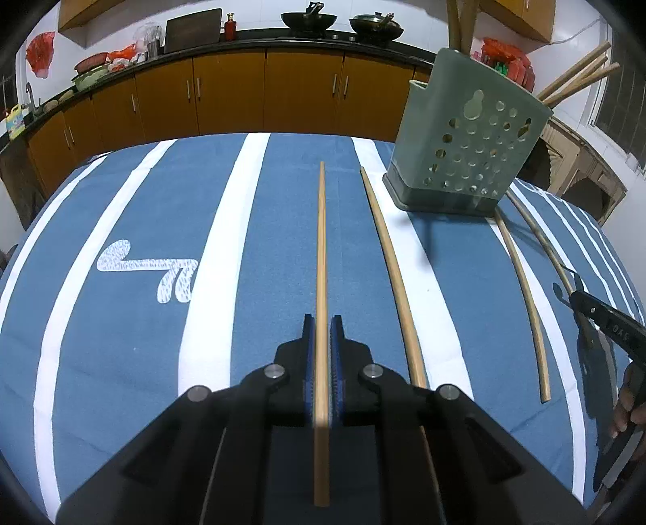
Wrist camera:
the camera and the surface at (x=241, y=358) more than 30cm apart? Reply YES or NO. NO.
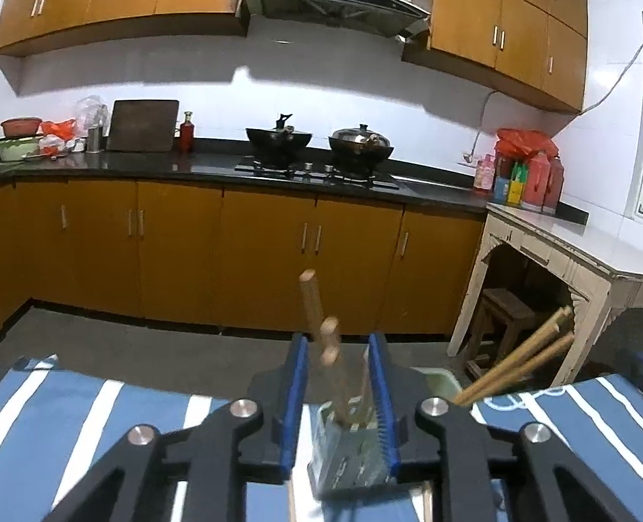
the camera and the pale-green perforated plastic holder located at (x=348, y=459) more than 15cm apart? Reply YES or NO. YES.
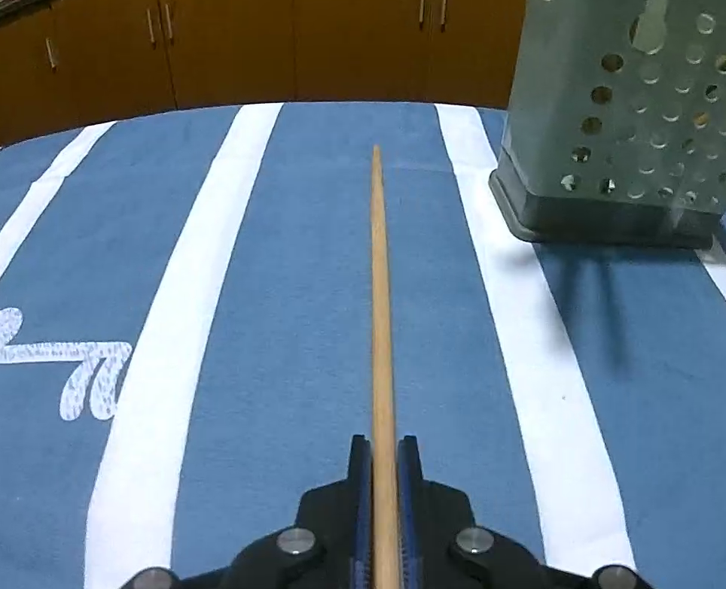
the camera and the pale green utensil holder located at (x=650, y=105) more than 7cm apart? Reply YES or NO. YES.
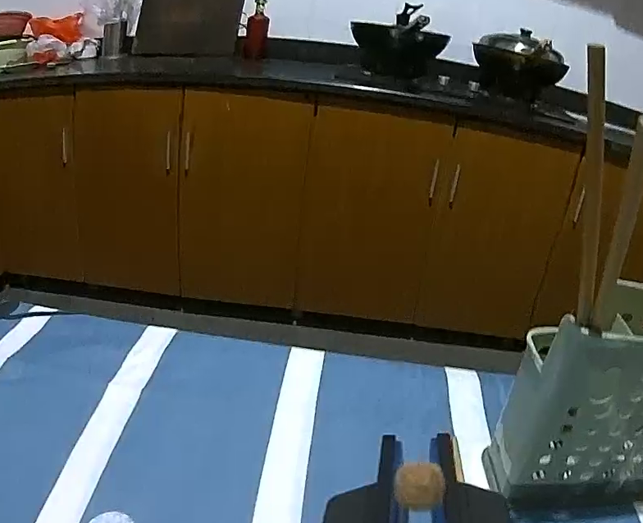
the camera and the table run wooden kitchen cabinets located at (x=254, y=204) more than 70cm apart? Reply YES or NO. YES.
